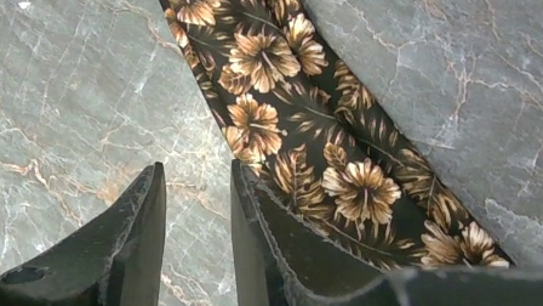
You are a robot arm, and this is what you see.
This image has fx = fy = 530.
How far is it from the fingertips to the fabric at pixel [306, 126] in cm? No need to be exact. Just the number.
6
